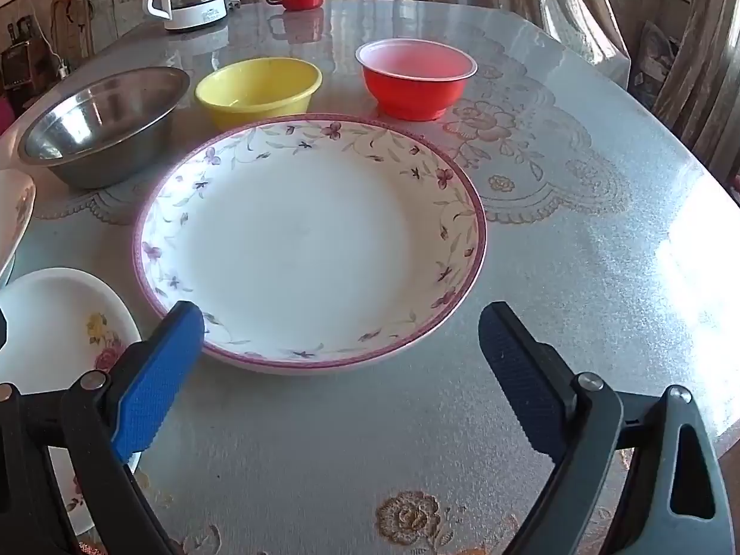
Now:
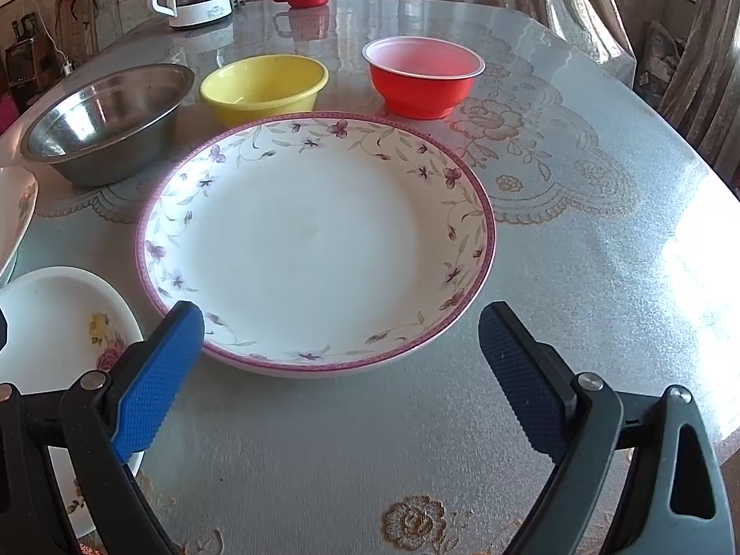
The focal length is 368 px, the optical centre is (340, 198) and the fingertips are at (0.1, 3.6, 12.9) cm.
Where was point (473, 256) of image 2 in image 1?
[464, 254]
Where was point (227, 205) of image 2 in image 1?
[223, 207]
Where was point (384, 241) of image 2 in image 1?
[376, 240]
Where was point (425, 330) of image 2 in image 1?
[417, 328]
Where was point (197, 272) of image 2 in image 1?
[193, 273]
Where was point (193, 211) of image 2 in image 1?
[189, 213]
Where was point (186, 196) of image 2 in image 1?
[182, 198]
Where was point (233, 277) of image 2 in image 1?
[228, 277]
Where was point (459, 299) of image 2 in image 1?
[450, 297]
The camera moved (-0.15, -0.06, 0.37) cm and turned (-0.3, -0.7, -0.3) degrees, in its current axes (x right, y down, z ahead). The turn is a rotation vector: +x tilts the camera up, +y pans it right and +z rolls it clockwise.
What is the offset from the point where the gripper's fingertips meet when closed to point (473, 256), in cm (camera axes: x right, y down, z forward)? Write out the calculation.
Match in image 1: (464, 254)
Lens distortion: small
Corrected for the turn = (464, 254) rotated by (0.3, 0.7, 0.3) degrees = (469, 253)
Shift in x = 469 - 473 = -4 px, too small to triangulate
Estimated depth ~ 18.6 cm
Right of the camera ~ 7.1 cm
Down from the camera ~ 3.1 cm
Offset = (right, down, depth) - fingertips = (7.1, 3.1, 18.6) - (0.1, 3.6, 12.9) = (7.0, -0.5, 5.7) cm
Between the fingers? no
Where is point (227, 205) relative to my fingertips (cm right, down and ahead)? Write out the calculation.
Match in image 1: (223, 207)
Lens distortion: small
Corrected for the turn = (223, 207) rotated by (0.3, 0.7, 0.3) degrees = (228, 204)
Shift in x = 228 - 227 = 1 px, too small to triangulate
Estimated depth ~ 23.6 cm
Right of the camera ~ -7.5 cm
Down from the camera ~ 0.5 cm
Offset = (right, down, depth) - fingertips = (-7.5, 0.5, 23.6) - (0.1, 3.6, 12.9) = (-7.6, -3.1, 10.7) cm
Between the fingers? no
